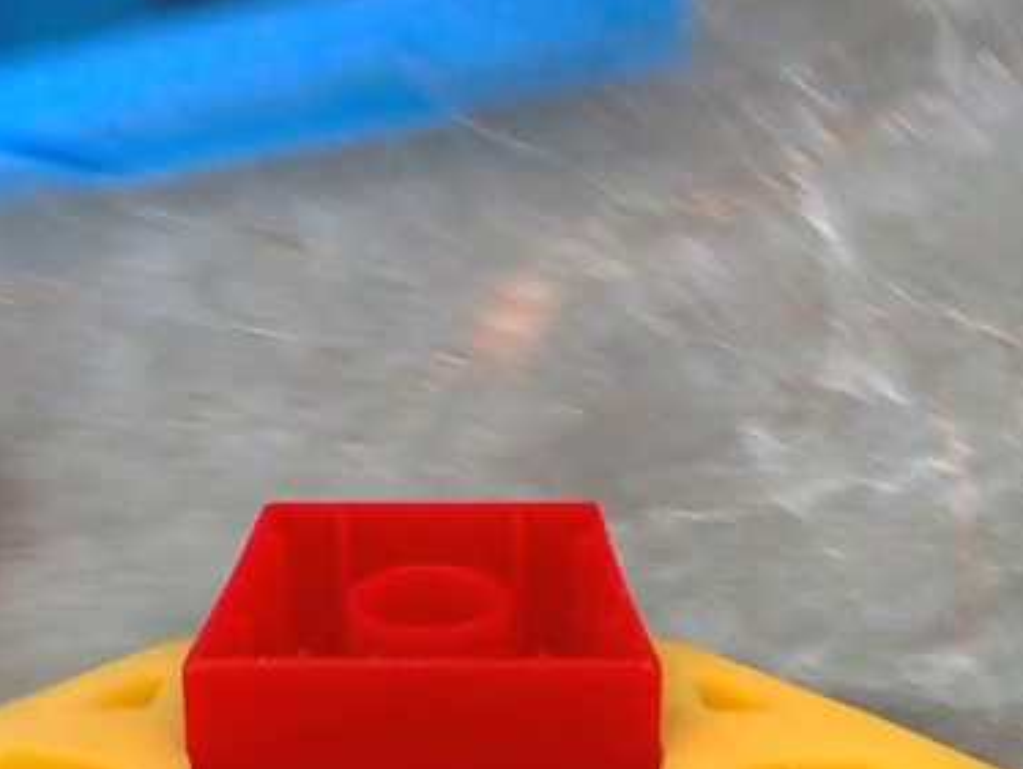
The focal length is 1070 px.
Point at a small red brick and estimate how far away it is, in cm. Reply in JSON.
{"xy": [425, 743], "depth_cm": 6.6}
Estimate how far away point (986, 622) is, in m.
0.19
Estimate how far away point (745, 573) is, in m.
0.20
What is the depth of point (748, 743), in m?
0.07
